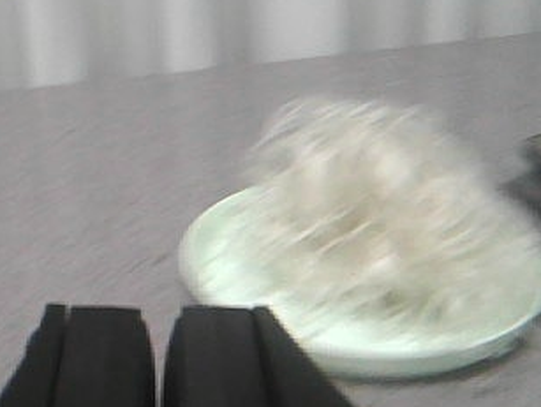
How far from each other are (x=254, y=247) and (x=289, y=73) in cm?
36.9

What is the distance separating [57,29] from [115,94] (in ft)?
0.266

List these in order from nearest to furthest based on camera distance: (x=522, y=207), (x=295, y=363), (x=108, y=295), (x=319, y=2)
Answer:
1. (x=295, y=363)
2. (x=108, y=295)
3. (x=522, y=207)
4. (x=319, y=2)

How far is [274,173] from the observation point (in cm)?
45.6

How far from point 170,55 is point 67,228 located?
319 millimetres

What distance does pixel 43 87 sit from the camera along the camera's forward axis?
30.43 inches

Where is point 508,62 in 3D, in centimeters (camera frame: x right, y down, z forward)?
(21.5, -13.0, 82.1)

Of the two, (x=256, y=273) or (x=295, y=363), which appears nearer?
(x=295, y=363)

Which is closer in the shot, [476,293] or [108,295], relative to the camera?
[476,293]

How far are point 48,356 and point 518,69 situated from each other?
2.476 feet

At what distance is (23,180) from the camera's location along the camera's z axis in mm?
591

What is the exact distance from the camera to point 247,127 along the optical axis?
68.1 centimetres

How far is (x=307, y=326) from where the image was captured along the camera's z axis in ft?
1.386

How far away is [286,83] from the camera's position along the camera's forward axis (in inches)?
30.59

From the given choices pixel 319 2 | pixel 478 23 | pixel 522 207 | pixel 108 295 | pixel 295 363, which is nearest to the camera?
pixel 295 363

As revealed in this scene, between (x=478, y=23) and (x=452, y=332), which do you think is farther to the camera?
(x=478, y=23)

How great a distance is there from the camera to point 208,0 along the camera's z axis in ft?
2.610

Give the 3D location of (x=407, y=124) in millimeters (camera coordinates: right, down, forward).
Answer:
(66, -39, 429)

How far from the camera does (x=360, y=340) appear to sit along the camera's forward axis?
0.412m

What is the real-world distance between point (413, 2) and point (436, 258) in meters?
0.510

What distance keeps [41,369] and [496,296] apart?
1.155 ft

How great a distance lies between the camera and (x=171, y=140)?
0.655m

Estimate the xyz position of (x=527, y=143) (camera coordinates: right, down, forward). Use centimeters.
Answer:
(15.4, -3.7, 55.0)
